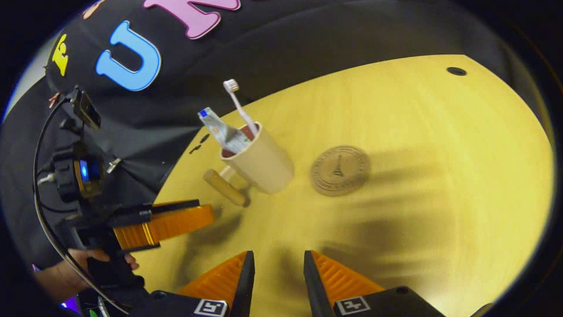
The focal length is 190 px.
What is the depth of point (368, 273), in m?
0.143
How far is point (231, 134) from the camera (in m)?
0.254
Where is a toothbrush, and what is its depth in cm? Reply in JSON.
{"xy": [230, 85], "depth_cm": 22.9}
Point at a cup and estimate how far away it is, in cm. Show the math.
Pixel: (263, 165)
Edge pixels: (241, 176), (277, 144)
Size in pixels = sqrt((277 - 241)**2 + (176 - 144)**2) = 48 px
Physical size ~ 7.1 cm
Distance = focal length * physical size / size in pixels = 190 * 7.1 / 48 = 28.1 cm
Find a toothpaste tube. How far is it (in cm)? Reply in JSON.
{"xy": [230, 137], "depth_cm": 25.5}
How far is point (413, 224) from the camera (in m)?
0.146
